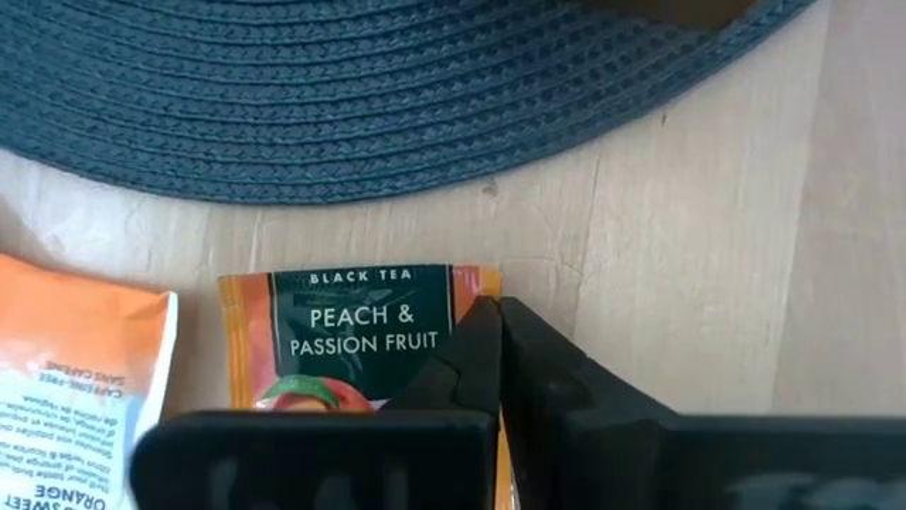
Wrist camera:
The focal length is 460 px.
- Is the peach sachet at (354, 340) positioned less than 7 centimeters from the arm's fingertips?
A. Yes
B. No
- A
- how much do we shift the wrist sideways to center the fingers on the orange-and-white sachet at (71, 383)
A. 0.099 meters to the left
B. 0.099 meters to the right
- A
